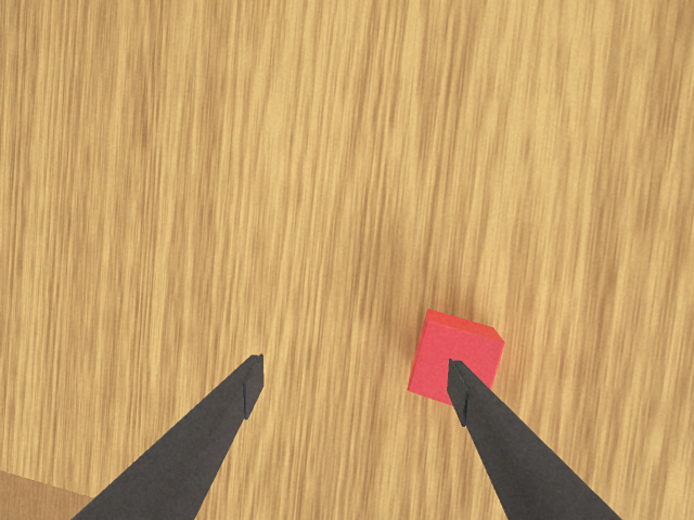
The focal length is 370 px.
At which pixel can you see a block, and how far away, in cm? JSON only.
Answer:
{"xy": [454, 345], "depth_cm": 19.3}

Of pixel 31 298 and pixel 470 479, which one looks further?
pixel 31 298

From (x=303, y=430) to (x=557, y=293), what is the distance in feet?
0.610

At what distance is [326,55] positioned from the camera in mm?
245

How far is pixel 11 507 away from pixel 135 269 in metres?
1.577

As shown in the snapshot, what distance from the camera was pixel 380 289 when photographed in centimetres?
24.2

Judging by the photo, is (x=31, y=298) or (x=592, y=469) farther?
(x=31, y=298)

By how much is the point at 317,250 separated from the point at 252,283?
5.3 centimetres

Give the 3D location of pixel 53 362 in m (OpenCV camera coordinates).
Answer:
(-0.238, 0.083, 0.303)

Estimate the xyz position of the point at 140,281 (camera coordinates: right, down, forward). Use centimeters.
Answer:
(-15.6, 1.6, 28.2)

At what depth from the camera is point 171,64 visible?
271 millimetres

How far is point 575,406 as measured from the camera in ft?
0.714

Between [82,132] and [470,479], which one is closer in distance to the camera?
[470,479]

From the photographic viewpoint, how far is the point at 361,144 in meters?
0.242

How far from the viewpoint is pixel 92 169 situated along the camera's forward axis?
28.9 cm

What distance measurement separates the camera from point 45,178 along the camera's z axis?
11.81 inches

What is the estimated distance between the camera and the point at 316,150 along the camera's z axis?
249mm

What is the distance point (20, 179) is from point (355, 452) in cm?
34.0
